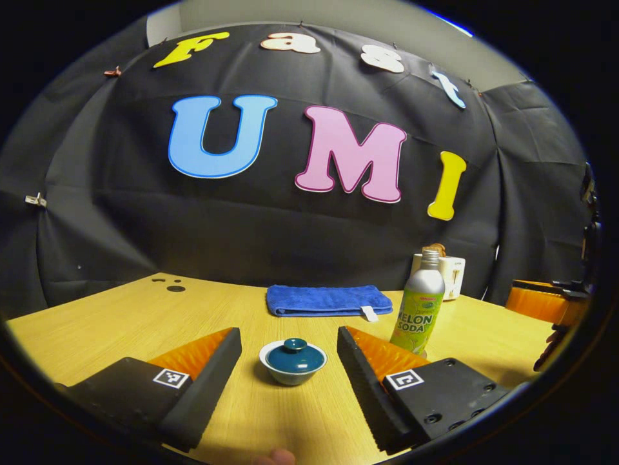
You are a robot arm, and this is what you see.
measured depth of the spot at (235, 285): 24.5 in
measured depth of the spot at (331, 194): 24.6 in
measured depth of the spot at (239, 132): 20.9 in
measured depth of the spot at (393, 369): 3.1 in
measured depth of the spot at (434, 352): 9.4 in
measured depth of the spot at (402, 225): 27.2 in
